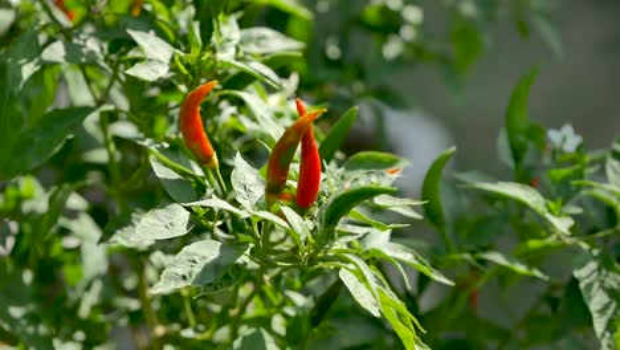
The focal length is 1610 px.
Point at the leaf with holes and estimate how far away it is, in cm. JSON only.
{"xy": [198, 265], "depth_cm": 75.2}
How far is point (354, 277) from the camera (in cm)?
78.0
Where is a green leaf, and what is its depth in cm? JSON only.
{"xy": [527, 200], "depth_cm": 89.1}
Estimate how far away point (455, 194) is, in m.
1.01
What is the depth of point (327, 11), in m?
1.25
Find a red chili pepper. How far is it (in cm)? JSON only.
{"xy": [308, 166], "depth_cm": 77.0}
